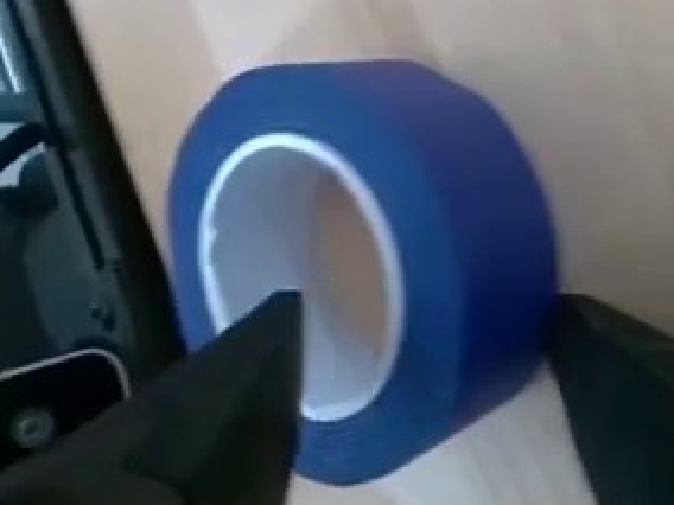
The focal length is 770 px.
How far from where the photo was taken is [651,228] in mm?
91

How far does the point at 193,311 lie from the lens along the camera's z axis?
0.133 meters

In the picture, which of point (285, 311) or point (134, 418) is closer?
point (134, 418)

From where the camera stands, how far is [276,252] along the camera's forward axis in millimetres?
133

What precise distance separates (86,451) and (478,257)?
5.2 cm

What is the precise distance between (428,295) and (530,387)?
2.7 cm

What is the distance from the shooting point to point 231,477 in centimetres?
6.9

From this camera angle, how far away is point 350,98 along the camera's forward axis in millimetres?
103

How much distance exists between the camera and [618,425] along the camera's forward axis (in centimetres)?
8.8

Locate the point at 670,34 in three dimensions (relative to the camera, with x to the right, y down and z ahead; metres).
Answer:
(0.038, -0.025, 0.085)

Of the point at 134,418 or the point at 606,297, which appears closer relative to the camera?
the point at 134,418

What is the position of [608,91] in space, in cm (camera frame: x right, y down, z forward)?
(3.3, -2.0, 9.2)

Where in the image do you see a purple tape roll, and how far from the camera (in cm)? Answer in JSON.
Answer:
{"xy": [418, 224], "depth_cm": 9.8}

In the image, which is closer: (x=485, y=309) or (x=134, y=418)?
(x=134, y=418)

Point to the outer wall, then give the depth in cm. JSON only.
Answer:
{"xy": [525, 285], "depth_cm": 10.2}

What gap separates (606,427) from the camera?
3.58 inches

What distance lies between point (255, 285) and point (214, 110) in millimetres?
31

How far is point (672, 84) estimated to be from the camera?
86mm
